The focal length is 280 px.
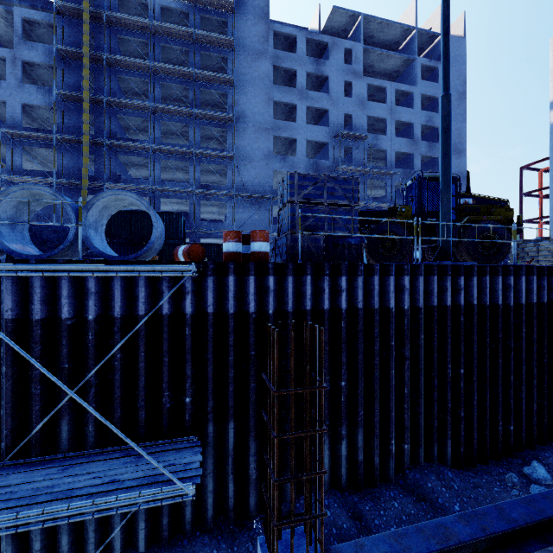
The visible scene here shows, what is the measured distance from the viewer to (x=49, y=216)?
85.8ft

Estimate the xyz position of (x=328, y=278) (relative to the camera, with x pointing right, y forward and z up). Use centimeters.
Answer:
(140, 740, -6)

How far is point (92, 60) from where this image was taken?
26547mm

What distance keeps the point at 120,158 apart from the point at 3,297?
29364 millimetres

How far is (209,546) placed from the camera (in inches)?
247

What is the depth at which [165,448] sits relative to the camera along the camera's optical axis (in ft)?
19.8

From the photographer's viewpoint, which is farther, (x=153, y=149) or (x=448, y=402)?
(x=153, y=149)

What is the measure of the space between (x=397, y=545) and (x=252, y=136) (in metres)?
33.7

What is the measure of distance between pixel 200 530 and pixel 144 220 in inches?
871

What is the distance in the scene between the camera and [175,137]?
33.1m

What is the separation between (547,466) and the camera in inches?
336

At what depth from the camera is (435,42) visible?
38156mm

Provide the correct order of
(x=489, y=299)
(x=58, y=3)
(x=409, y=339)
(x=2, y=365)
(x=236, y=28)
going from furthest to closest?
(x=236, y=28) → (x=58, y=3) → (x=489, y=299) → (x=409, y=339) → (x=2, y=365)

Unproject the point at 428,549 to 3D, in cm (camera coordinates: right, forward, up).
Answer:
(166, 303, -298)

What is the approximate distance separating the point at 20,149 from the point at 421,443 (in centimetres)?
3692

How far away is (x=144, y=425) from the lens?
627 centimetres

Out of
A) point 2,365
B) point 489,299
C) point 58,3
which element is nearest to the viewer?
point 2,365

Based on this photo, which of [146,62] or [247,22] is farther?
[247,22]

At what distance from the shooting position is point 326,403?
7.35 meters

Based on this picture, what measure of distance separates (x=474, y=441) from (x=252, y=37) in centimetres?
3989

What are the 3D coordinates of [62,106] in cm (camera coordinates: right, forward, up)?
(-2027, 2620, 1609)

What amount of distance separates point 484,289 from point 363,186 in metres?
28.5

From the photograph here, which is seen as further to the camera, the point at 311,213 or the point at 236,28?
the point at 236,28
